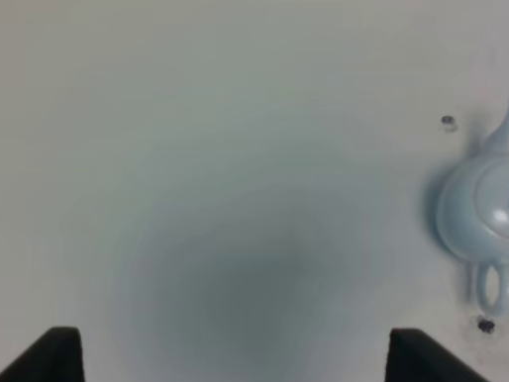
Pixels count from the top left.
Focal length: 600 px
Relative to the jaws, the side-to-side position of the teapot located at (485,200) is 15.5 cm right.
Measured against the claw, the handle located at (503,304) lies right.
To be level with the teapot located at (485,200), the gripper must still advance 22.8 cm.
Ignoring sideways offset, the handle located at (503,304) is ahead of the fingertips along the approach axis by 25.3 cm.
